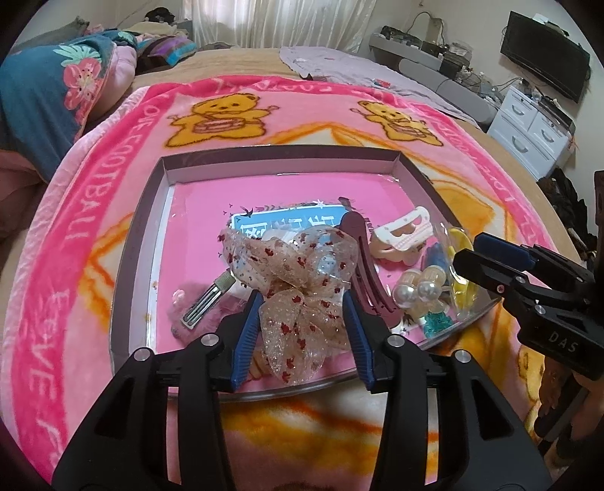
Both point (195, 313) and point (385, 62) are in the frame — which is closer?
point (195, 313)

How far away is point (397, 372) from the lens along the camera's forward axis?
6.1cm

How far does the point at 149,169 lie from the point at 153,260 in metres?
0.15

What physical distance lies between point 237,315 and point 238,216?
0.14 meters

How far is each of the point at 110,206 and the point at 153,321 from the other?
0.562 feet

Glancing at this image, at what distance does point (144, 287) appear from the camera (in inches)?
6.03

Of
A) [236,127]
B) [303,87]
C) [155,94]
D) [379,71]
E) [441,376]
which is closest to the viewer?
[441,376]

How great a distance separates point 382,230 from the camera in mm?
192

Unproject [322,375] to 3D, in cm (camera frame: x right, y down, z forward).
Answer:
(1.4, 9.0, 13.8)

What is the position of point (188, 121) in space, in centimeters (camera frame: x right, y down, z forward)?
(-20.1, -21.2, 33.8)

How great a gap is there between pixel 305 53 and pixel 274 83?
82.3cm

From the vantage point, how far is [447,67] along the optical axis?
139.0 centimetres

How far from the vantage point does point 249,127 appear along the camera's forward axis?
0.33 m

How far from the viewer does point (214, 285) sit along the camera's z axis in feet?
0.46

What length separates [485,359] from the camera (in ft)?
0.49

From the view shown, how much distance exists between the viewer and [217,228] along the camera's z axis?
20.6 centimetres

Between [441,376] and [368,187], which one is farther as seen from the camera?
[368,187]

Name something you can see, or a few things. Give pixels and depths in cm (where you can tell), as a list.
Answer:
- white dresser (529, 128)
- shallow pink-lined tray (279, 153): 25.1 cm
- TV (544, 76)
- pink teddy-bear blanket (227, 113): 36.3 cm
- metal hair clip (206, 302): 13.3 cm
